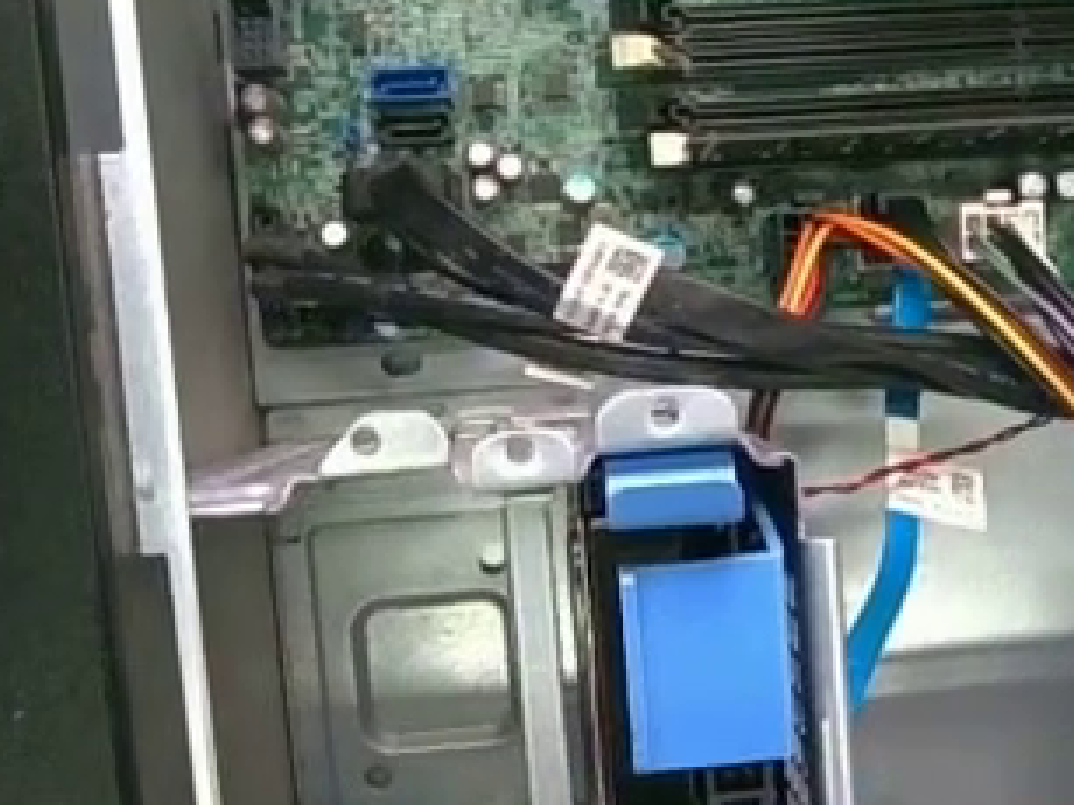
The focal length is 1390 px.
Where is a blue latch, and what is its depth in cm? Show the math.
Position in the image: (708, 638)
Opposite edges: (689, 449), (717, 763)
Size in pixels = sqrt((717 - 689)**2 + (763 - 449)**2) = 315 px
Physical size ~ 4.0 cm
Distance = focal length * physical size / size in pixels = 1390 * 4.0 / 315 = 17.7 cm
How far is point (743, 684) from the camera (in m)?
0.174
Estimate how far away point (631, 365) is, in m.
0.250
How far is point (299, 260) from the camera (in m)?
0.267
